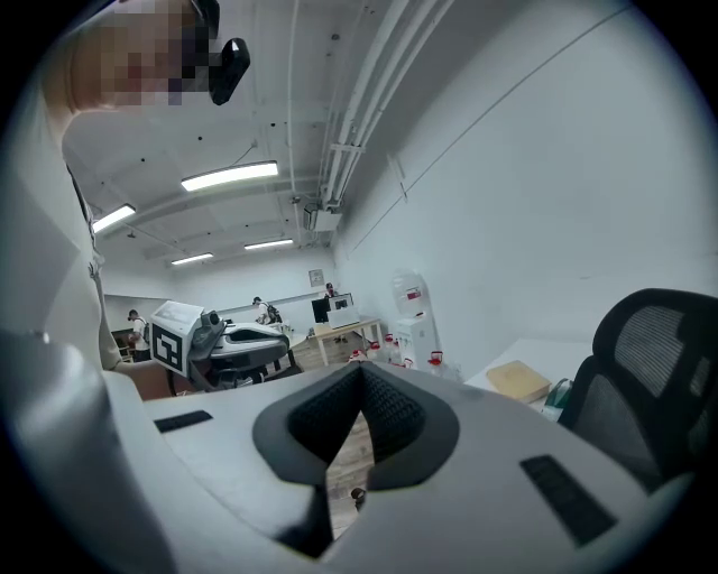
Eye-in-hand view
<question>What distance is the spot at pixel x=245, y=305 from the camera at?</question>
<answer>Looks like 5317 mm.</answer>
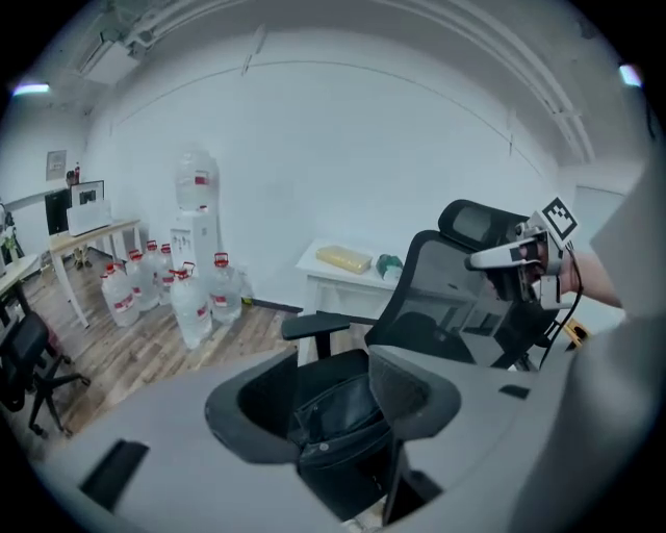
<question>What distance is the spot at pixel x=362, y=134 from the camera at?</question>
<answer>Looks like 940 mm.</answer>
